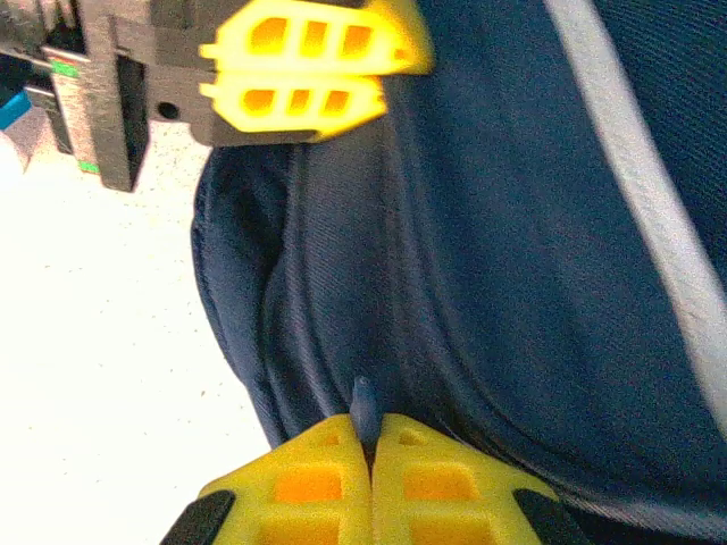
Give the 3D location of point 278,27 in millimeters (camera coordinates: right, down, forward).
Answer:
(-20, -59, 104)

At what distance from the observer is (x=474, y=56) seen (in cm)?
12.9

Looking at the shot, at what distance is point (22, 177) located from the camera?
1.272 feet

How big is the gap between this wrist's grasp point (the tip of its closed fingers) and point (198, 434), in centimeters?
17.5

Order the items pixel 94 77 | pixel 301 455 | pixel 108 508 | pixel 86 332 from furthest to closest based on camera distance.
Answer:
pixel 86 332
pixel 108 508
pixel 94 77
pixel 301 455

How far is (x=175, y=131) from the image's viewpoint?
1.131 feet

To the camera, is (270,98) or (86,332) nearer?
(270,98)

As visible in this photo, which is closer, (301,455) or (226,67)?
(301,455)

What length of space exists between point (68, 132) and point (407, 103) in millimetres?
90

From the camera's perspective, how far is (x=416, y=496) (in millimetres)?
70

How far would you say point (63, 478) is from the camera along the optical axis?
25.0cm

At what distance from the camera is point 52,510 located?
0.244 m

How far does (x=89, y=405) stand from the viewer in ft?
0.868

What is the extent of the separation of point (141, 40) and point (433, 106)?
0.245 ft

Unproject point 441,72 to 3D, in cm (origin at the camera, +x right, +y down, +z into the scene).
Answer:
(2.2, -6.0, 13.0)

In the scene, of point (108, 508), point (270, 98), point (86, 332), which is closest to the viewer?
point (270, 98)

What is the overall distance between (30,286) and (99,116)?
288 mm

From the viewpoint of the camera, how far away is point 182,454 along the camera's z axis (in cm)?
23.2

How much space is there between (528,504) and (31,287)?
0.378 metres

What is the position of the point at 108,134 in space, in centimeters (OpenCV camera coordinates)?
(-6.6, -3.6, 11.3)

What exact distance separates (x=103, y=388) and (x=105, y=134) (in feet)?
0.679

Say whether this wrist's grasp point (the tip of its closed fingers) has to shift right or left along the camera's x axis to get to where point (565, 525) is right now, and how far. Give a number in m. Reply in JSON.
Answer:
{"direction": "right", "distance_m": 0.023}

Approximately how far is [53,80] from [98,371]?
22.2 cm

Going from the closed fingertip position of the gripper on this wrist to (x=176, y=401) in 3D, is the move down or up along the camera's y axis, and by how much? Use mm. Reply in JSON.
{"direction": "down", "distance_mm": 35}

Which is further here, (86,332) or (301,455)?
(86,332)

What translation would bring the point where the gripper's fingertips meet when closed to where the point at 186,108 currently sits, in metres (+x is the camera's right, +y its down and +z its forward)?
(-0.047, -0.078, 0.019)

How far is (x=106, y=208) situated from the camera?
33.4 centimetres
